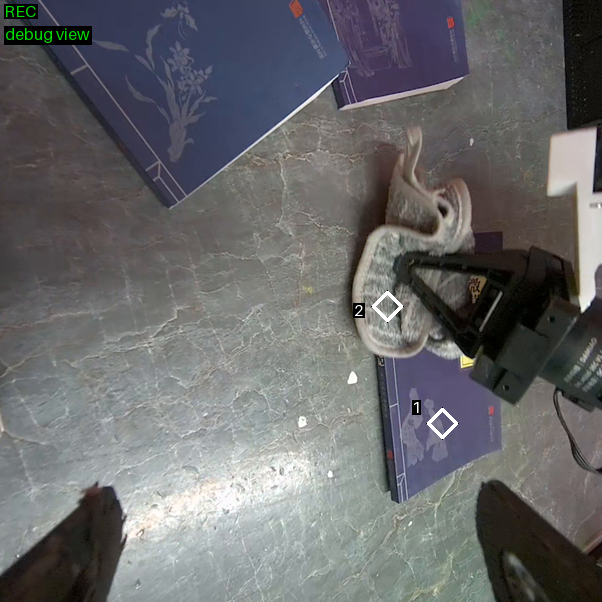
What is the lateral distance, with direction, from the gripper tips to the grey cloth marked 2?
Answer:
right: 65 mm
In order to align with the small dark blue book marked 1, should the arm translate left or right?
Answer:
right
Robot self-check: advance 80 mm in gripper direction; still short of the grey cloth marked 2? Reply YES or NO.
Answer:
YES
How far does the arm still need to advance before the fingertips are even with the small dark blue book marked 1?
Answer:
162 mm
